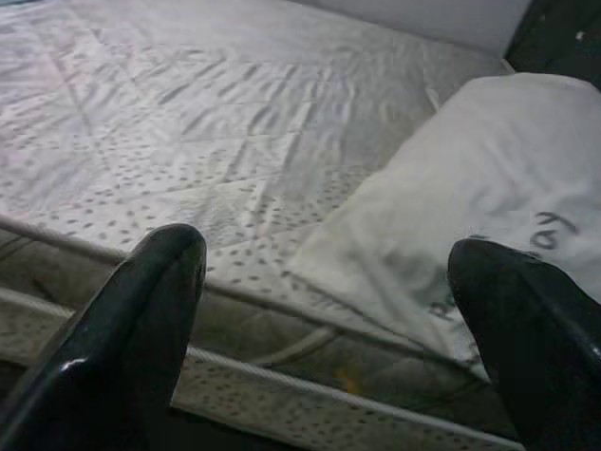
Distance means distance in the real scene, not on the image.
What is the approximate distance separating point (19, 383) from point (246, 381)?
1.166 feet

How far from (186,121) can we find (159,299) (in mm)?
549

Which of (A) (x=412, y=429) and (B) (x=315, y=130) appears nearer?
(A) (x=412, y=429)

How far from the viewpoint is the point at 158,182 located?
1.479 feet

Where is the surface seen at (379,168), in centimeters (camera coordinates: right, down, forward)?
(12.0, -8.7, 58.7)

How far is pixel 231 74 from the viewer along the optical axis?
0.747 m

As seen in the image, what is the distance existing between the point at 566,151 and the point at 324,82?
561mm

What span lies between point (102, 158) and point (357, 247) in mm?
325

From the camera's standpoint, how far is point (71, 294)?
371mm

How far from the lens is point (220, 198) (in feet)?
1.478

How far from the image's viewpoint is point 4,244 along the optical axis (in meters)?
0.365

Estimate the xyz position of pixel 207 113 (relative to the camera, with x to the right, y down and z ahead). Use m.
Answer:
(-0.145, -0.175, 0.605)

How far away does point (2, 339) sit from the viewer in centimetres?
43.9

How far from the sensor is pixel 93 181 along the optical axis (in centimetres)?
43.0

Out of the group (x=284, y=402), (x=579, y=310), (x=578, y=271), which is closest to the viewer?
(x=579, y=310)

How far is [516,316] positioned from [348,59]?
1027mm

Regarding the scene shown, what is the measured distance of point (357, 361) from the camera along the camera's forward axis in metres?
0.352

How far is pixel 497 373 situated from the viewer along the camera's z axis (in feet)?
0.264

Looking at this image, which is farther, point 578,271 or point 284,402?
point 284,402

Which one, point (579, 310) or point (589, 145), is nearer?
point (579, 310)

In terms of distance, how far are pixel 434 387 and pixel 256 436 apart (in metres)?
0.244

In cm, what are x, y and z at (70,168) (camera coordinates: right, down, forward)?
(-26.1, -6.5, 44.1)

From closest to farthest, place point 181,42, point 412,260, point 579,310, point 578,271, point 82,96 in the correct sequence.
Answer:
1. point 579,310
2. point 578,271
3. point 412,260
4. point 82,96
5. point 181,42
